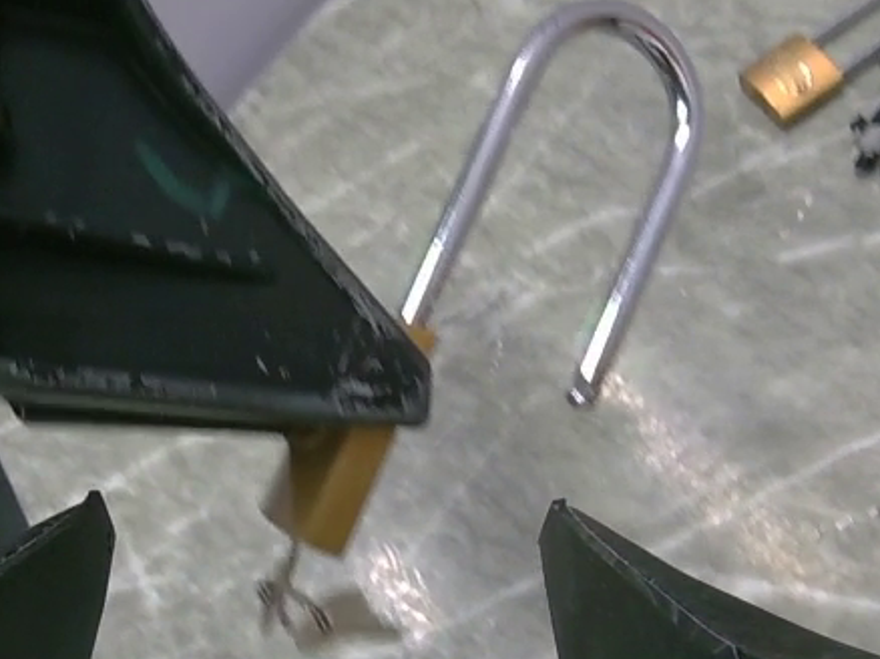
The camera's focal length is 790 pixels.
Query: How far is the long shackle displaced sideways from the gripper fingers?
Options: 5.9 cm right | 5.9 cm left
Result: 5.9 cm right
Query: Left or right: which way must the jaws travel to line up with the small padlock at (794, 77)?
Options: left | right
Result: right
